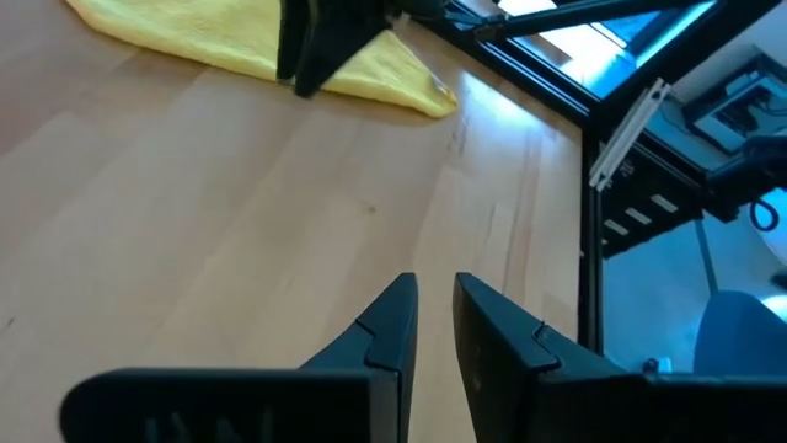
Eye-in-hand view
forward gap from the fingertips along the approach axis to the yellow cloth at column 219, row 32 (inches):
12.3
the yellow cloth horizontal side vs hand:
left
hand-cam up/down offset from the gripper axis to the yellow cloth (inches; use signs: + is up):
3.9
